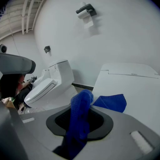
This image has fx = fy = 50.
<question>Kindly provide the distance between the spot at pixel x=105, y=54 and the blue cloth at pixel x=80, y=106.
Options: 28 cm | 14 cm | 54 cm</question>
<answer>54 cm</answer>
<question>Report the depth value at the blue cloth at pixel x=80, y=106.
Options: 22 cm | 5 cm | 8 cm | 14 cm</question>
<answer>8 cm</answer>
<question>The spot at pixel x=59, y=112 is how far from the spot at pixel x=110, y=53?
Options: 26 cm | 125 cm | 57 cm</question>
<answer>57 cm</answer>
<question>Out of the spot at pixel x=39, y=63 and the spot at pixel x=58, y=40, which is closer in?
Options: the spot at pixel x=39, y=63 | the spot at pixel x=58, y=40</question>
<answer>the spot at pixel x=58, y=40</answer>
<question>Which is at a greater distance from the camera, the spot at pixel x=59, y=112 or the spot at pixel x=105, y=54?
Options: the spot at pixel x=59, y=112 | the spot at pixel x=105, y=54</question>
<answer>the spot at pixel x=105, y=54</answer>
